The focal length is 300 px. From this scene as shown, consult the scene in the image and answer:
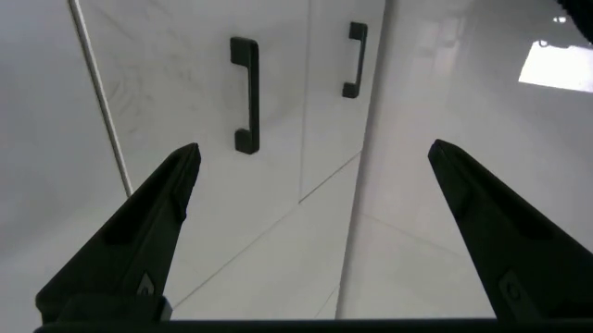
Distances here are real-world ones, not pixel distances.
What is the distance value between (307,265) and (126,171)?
350mm

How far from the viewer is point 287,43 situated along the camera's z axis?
27.5cm

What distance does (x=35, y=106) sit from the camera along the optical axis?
0.508ft

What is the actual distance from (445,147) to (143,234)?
0.353ft

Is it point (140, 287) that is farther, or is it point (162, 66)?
point (162, 66)

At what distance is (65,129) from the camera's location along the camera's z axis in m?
0.17

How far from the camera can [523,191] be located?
0.53 metres

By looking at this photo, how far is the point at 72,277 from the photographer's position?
66mm

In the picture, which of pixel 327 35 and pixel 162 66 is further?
pixel 327 35

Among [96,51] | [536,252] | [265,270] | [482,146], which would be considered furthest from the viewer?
[482,146]

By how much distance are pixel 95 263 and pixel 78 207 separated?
151 mm

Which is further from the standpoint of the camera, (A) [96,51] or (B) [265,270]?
(B) [265,270]

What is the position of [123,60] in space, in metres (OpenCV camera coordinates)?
(-0.101, -0.066, 0.178)

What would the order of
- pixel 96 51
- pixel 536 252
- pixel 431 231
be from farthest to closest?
pixel 431 231 → pixel 96 51 → pixel 536 252

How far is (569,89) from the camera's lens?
0.44 metres

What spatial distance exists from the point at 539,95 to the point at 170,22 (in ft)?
1.74

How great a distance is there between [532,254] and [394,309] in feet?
2.80

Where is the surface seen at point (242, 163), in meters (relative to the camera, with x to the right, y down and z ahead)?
(-0.050, -0.008, 0.286)

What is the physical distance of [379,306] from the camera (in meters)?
0.85

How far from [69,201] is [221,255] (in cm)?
16.0

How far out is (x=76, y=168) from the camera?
18.0 centimetres

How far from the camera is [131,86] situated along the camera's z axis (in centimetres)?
18.6

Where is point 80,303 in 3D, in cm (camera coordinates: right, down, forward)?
(-4.3, 2.7, 6.1)
